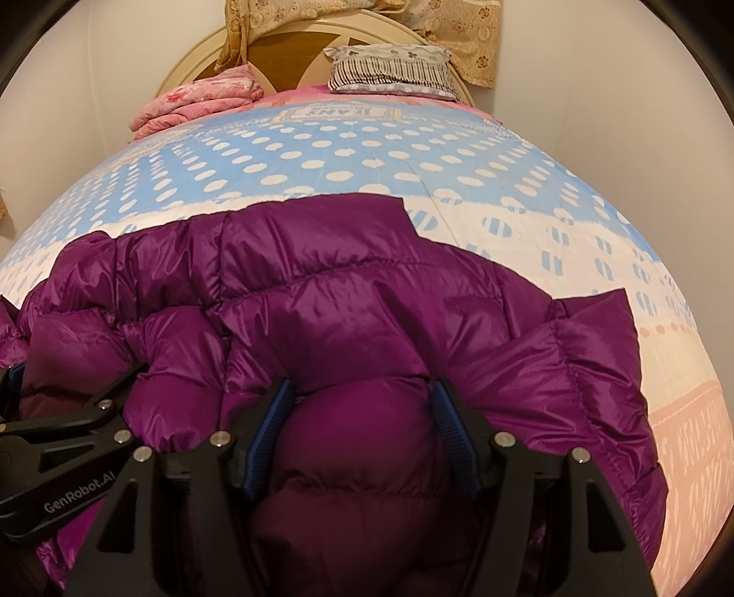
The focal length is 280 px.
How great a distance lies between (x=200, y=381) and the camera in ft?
0.292

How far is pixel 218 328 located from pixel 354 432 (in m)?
0.069

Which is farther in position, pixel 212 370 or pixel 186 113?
pixel 186 113

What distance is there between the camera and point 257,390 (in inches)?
3.81

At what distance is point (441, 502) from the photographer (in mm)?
65

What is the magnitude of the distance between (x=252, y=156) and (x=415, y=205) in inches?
9.82

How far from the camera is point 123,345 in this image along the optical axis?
102mm

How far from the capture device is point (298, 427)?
0.273 ft

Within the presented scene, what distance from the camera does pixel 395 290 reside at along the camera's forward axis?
10.1 centimetres

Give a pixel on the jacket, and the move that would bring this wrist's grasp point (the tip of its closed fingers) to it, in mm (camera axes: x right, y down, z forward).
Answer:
(348, 294), offset (-5, -43, -30)

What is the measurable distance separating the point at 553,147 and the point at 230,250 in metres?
1.952

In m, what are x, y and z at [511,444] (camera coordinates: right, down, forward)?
(0.042, 0.037, 0.064)

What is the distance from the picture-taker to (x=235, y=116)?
616mm

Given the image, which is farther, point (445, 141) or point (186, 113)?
point (186, 113)

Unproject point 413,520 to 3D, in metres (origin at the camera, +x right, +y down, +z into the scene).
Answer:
(0.015, 0.056, 0.059)

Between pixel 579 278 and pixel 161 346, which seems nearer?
pixel 161 346

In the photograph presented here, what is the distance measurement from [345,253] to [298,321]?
3.1 centimetres

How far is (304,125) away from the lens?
43.7 cm
